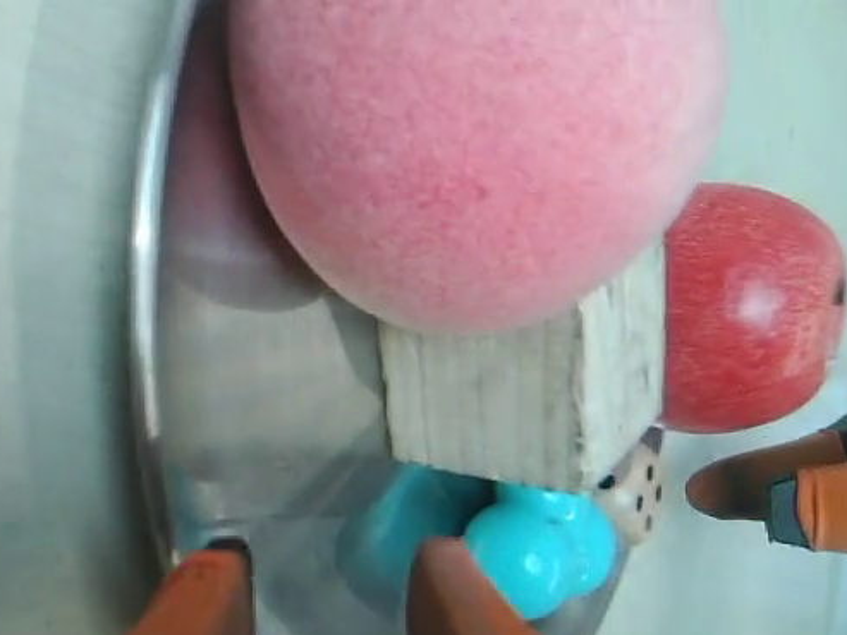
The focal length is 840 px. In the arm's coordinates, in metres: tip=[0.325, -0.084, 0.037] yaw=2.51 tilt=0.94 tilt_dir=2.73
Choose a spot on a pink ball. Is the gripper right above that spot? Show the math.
Pink ball: pixel (466, 162)
Spot straight below the gripper: (163, 540)
Error right in the picture: about 0.018 m
Error up in the picture: about 0.062 m
Picture right, in the arm's axes = (cos(yaw), sin(yaw)) = (cos(2.51), sin(2.51)) = (-0.807, 0.590)
Picture up, in the arm's axes = (-sin(yaw), cos(yaw)) = (-0.590, -0.807)
Move = error right * picture right + error up * picture up = 0.018 * (-0.807, 0.590) + 0.062 * (-0.590, -0.807) = (-0.051, -0.039) m
Target = tip + move = (0.325, -0.084) + (-0.051, -0.039) = (0.274, -0.123) m
Length of the move = sqrt((-0.051)^2 + (-0.039)^2) = 0.064 m
Lined up (within 0.02 m)? 0.064 >= 0.02, so no
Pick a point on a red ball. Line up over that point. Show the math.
Red ball: pixel (756, 266)
Spot straight below the gripper: (163, 540)
Error right in the picture: about 0.171 m
Error up in the picture: about 0.040 m
Picture right, in the arm's axes = (cos(yaw), sin(yaw)) = (cos(2.51), sin(2.51)) = (-0.807, 0.590)
Picture up, in the arm's axes = (-sin(yaw), cos(yaw)) = (-0.590, -0.807)
Move = error right * picture right + error up * picture up = 0.171 * (-0.807, 0.590) + 0.040 * (-0.590, -0.807) = (-0.162, 0.069) m
Target = tip + move = (0.325, -0.084) + (-0.162, 0.069) = (0.163, -0.015) m
Length of the move = sqrt((-0.162)^2 + 0.069^2) = 0.176 m
Already lined up (within 0.02 m)? 0.176 >= 0.02, so no
